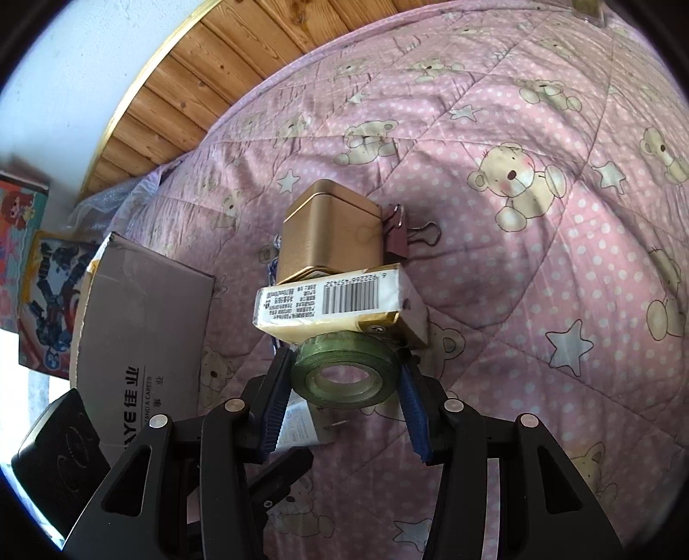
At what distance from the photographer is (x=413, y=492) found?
107 millimetres

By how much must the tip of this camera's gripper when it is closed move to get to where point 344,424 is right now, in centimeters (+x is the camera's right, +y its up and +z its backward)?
(0.1, -4.4, -1.1)

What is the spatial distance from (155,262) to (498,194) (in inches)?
10.33

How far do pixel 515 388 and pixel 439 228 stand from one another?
0.099 meters

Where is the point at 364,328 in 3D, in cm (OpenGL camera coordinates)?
(0.9, -1.7, -10.2)

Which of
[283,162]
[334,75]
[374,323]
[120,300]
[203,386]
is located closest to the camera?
[374,323]

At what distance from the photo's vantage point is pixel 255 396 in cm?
8.4

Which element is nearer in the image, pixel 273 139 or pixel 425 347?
pixel 425 347

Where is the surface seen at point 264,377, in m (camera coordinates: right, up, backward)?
(-0.029, -0.035, -0.093)

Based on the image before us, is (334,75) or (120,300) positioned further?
(334,75)

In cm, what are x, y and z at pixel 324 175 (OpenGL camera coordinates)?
(-1.4, 9.3, -21.1)

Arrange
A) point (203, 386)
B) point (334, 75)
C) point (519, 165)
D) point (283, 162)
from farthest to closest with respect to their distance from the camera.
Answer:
point (334, 75) → point (283, 162) → point (203, 386) → point (519, 165)

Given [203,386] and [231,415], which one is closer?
[231,415]

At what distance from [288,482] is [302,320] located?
0.087 m

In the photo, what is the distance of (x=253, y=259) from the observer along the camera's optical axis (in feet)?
0.734

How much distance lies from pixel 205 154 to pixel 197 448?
0.497 metres

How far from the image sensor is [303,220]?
5.30 inches

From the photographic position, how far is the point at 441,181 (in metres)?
0.156

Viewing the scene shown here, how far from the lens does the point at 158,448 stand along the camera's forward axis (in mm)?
51

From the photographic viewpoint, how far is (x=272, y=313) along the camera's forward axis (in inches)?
4.83

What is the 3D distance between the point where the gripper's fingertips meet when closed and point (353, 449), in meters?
0.058

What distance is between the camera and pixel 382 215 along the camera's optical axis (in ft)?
0.505

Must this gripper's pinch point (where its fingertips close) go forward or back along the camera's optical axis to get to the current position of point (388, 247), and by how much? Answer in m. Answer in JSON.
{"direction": "forward", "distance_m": 0.019}

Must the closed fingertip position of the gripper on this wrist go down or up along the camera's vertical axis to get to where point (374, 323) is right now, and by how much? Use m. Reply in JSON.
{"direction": "up", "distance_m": 0.023}

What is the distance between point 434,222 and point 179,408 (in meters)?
0.257

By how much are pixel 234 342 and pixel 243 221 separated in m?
0.123

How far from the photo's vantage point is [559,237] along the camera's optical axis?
108 mm
